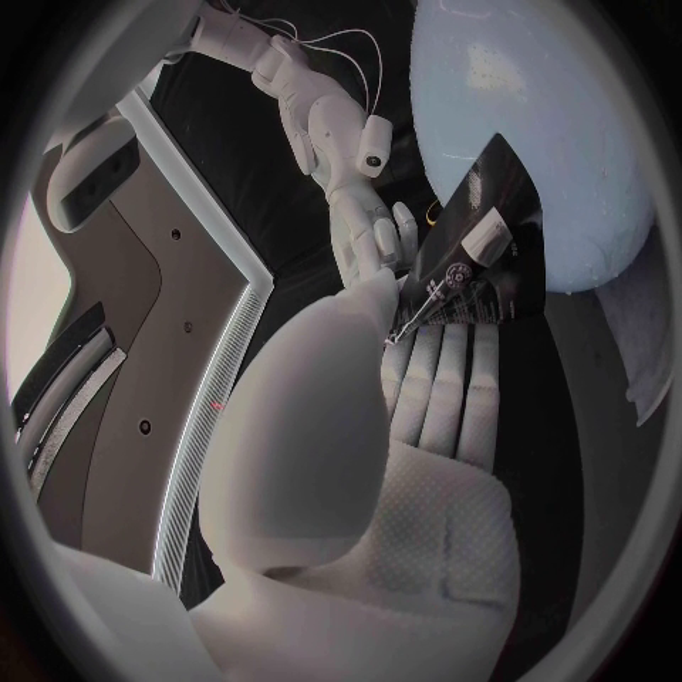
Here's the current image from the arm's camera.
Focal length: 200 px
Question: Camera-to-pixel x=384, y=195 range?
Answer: 107.3 centimetres

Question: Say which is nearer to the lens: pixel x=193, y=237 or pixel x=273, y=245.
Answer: Pixel x=193, y=237

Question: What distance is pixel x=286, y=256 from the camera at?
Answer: 150.5 centimetres

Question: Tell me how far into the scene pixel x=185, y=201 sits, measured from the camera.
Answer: 97.0 centimetres

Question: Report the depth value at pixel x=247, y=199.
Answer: 117.6 centimetres

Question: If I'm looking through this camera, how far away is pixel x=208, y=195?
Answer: 110.1 centimetres

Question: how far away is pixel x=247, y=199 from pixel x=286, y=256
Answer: 48.7 centimetres

